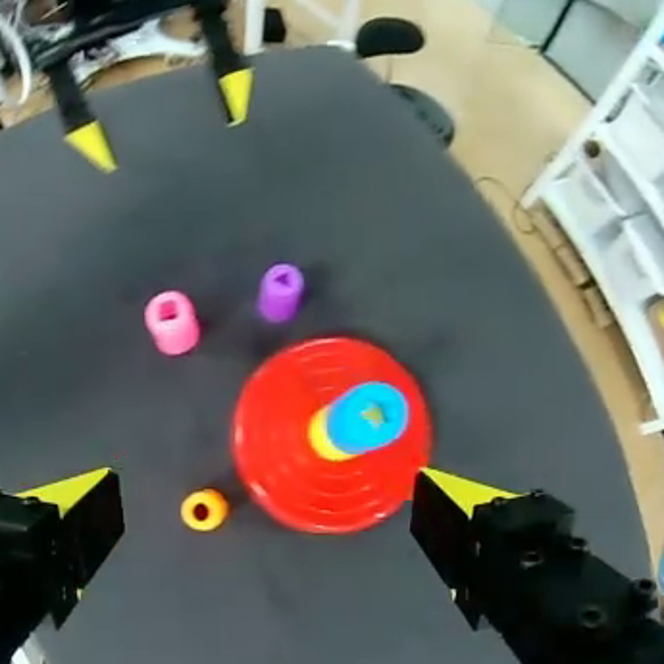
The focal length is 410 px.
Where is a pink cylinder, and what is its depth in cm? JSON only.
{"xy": [174, 328], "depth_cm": 31.6}
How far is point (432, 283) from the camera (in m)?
0.41
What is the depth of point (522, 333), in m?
0.40
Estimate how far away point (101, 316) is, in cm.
36.7
